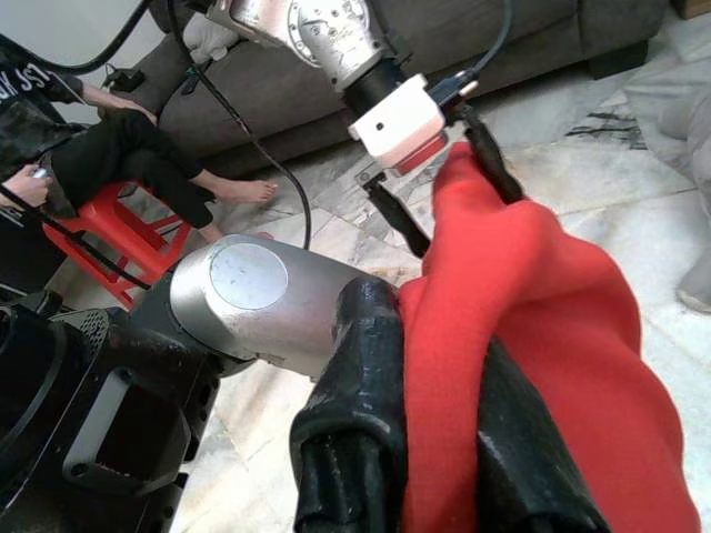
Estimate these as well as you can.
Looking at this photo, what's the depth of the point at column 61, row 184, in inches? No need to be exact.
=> 47 in
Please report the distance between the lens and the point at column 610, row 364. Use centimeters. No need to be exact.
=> 12 cm
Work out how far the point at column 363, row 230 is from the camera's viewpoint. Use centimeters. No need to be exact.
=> 134 cm
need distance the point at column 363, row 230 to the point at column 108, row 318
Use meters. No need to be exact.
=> 1.12 m
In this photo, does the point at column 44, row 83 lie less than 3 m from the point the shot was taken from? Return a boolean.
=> true
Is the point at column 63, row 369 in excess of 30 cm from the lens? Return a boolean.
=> false
